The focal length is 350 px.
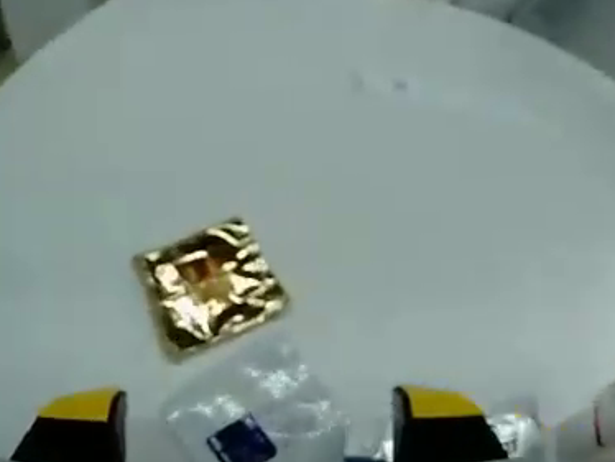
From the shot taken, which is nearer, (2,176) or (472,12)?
(2,176)

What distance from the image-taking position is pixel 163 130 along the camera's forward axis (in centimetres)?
24.4

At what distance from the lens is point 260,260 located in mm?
181

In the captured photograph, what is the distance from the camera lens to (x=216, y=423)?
12.8cm

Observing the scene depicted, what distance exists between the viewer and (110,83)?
0.289 m

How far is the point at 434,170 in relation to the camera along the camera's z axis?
0.248 meters

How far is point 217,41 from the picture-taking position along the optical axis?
1.185 ft

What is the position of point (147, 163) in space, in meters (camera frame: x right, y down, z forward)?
(-0.109, -0.047, 0.220)

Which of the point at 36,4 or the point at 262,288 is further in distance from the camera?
the point at 36,4

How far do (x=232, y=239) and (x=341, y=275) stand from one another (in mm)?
62

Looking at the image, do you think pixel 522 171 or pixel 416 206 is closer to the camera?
pixel 416 206

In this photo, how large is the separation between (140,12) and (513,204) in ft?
1.942

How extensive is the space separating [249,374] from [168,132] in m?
0.188

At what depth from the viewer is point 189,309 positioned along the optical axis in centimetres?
15.9

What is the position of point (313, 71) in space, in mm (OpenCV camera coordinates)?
(9, -159, 325)

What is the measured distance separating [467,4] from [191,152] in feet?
3.247

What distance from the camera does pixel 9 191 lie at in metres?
0.190

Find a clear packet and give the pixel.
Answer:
(252, 415)

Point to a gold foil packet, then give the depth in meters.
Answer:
(211, 286), 0.168 meters
